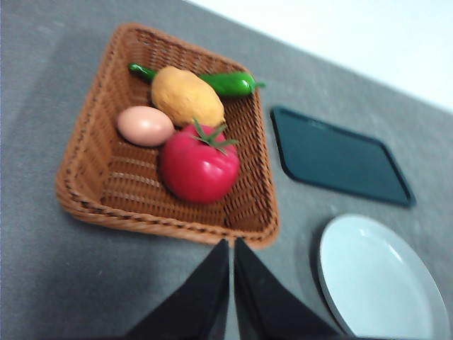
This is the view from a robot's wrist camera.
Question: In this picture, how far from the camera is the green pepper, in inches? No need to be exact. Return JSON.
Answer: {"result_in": 17}

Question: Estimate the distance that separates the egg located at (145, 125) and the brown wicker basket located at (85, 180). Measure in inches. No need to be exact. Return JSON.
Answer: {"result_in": 4}

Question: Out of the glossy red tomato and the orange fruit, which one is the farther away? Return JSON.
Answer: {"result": "orange fruit"}

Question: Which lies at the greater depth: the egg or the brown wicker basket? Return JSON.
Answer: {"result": "egg"}

